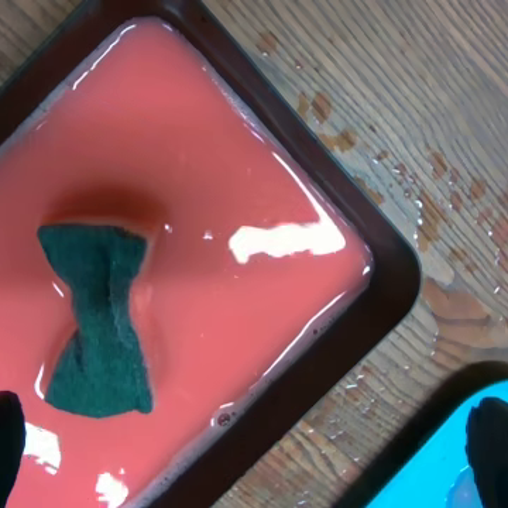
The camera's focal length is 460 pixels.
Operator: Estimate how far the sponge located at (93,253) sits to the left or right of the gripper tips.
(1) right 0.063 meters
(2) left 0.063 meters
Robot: (2) left 0.063 meters
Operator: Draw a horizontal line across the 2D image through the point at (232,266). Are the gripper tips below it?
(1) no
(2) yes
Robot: (2) yes
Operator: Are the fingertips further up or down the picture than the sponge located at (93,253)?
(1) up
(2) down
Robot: (2) down
